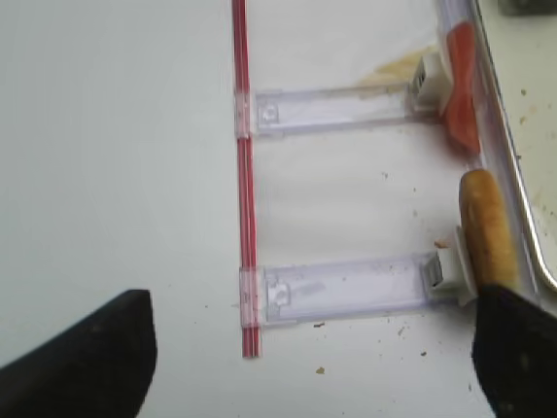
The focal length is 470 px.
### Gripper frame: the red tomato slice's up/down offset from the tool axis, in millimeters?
Up by 12 mm.

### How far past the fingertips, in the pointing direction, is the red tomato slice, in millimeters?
220 mm.

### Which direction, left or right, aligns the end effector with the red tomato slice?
Right.

